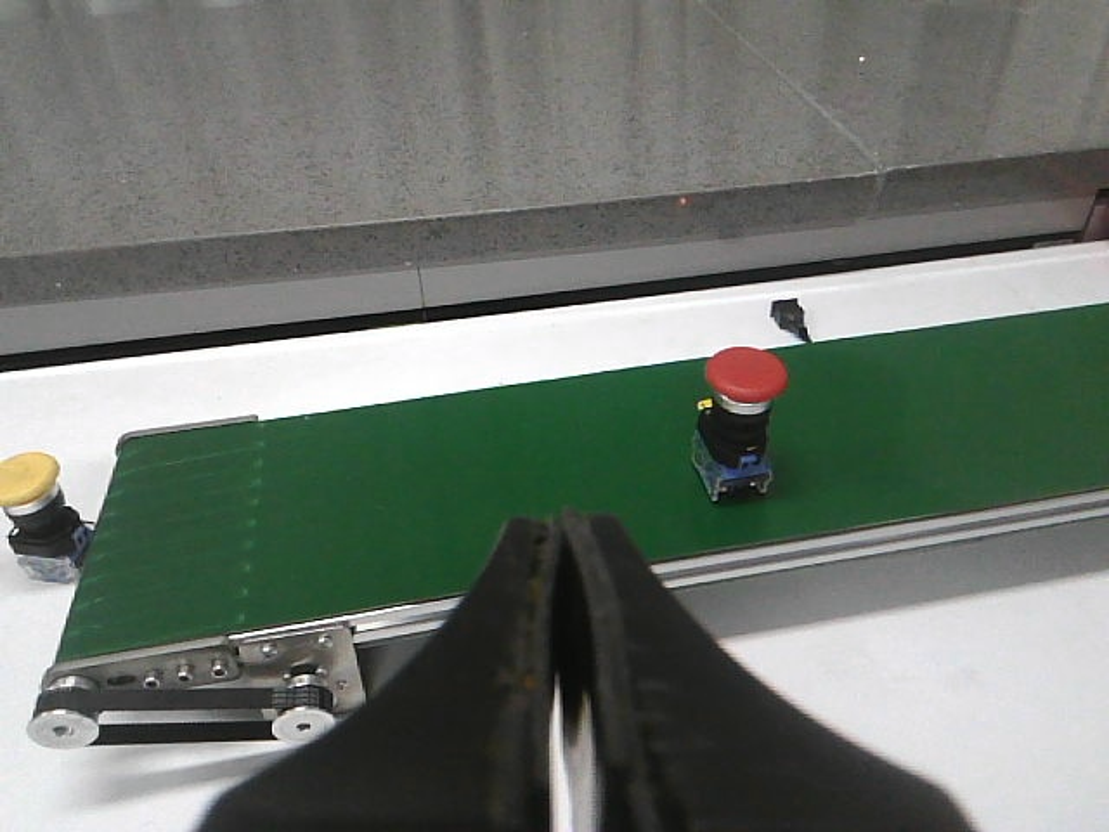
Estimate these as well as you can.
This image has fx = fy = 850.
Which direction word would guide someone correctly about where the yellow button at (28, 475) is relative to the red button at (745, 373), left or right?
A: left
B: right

A: left

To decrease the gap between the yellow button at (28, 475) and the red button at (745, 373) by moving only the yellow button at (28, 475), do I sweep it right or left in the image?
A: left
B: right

B: right

